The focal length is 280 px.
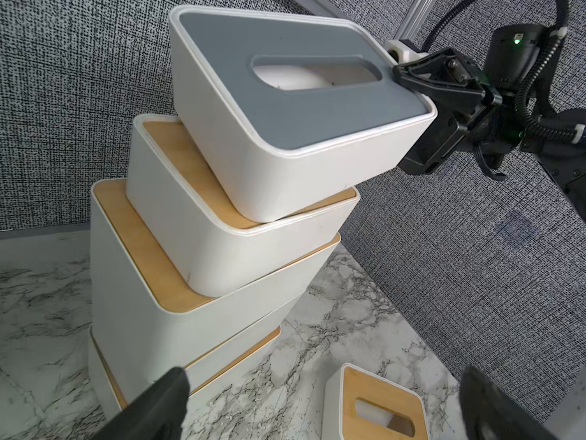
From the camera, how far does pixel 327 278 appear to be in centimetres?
70.0

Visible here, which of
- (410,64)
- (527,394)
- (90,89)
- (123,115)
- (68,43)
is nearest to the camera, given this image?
(410,64)

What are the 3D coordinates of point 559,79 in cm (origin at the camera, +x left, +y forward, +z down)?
(-54.1, 51.2, -26.7)

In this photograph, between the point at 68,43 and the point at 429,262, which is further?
the point at 429,262

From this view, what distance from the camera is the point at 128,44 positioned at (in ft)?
1.392

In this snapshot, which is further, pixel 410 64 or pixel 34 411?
pixel 34 411

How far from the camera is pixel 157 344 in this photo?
0.647 ft

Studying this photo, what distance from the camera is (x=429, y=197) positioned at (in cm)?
71.0

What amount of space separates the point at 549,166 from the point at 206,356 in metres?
0.397

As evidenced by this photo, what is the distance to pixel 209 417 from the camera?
0.387 meters

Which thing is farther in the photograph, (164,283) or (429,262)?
(429,262)

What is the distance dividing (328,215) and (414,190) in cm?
58.4

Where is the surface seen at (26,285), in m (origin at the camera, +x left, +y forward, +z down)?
(0.366, 0.415, 0.086)

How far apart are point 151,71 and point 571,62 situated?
0.778m

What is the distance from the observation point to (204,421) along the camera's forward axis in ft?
1.252

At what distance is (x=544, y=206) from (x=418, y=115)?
0.562 m

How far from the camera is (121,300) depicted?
223 mm

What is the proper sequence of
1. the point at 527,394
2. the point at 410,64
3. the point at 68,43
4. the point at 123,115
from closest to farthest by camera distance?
the point at 410,64 < the point at 68,43 < the point at 123,115 < the point at 527,394

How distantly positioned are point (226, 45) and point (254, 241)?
0.110 metres

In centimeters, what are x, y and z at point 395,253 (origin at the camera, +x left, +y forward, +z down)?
(-30.7, 79.2, 9.5)

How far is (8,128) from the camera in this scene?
0.414 m

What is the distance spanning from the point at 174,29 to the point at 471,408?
0.213m

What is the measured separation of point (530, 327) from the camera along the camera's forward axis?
58.5 centimetres
